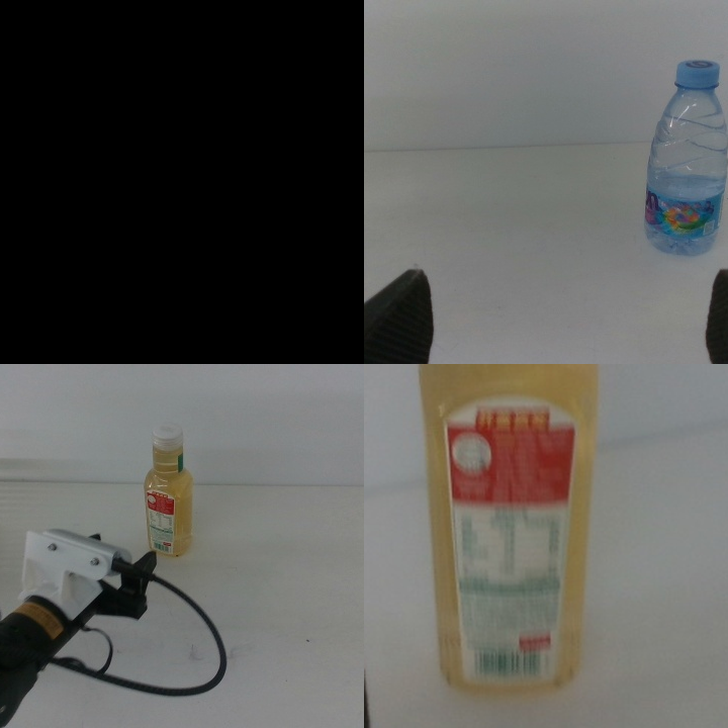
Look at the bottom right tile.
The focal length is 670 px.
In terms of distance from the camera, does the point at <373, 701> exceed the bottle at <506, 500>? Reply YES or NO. YES.
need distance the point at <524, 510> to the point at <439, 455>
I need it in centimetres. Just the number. 3.4
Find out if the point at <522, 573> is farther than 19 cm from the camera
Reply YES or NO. YES.
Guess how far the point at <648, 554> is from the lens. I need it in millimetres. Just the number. 390
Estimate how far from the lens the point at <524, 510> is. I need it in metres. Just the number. 0.230
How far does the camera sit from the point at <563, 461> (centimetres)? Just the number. 22.1
